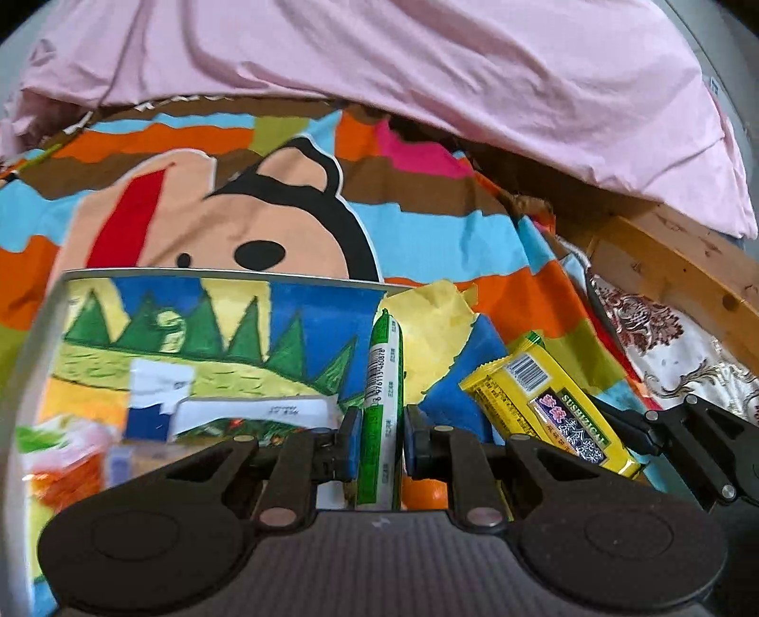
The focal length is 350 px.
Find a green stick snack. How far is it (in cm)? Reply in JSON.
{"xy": [383, 397], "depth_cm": 14.3}
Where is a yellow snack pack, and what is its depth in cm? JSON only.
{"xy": [522, 390], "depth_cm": 17.6}
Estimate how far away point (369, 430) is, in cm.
13.0
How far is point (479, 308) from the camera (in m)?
0.341
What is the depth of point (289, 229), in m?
0.300
